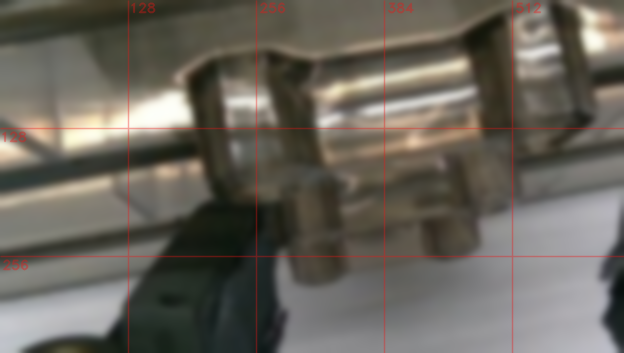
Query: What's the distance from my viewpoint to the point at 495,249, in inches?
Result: Estimated at 5.7 in.
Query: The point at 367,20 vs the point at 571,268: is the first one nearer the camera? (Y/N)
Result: Y.
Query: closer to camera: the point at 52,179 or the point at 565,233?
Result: The point at 52,179 is closer.
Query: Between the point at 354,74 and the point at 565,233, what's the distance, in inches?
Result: roughly 3.8 in
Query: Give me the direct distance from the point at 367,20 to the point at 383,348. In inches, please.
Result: Around 3.8 in, point to point.
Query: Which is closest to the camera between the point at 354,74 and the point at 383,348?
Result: It's the point at 354,74.
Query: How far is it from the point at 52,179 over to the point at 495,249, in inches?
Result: 3.8 in
